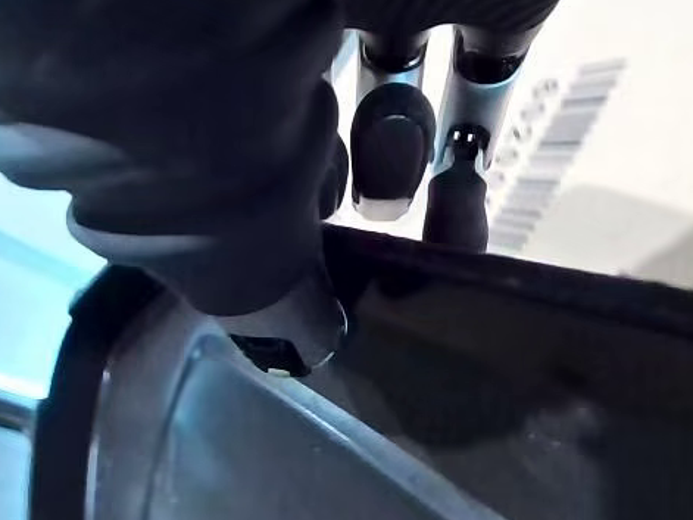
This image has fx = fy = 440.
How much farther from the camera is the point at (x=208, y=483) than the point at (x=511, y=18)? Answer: Approx. 8.4 cm
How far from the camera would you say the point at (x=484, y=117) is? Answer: Approx. 12.1 cm
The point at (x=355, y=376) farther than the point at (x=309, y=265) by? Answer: Approx. 4.0 cm
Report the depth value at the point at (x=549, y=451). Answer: Approx. 9.7 cm
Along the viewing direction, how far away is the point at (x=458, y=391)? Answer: Approx. 10.8 cm
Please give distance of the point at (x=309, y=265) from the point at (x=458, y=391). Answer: Approx. 5.2 cm
